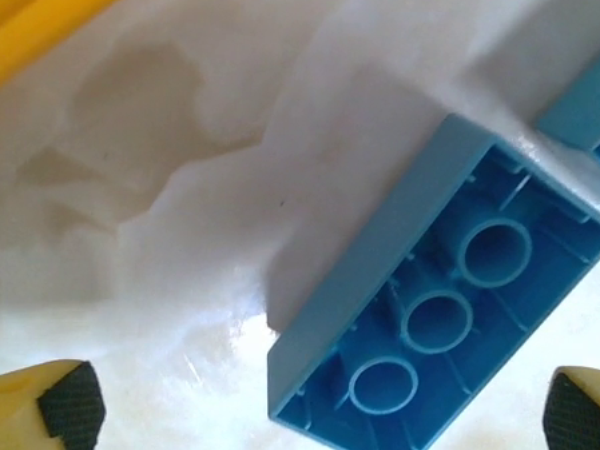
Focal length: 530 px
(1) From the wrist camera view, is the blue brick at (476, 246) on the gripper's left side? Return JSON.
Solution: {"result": false}
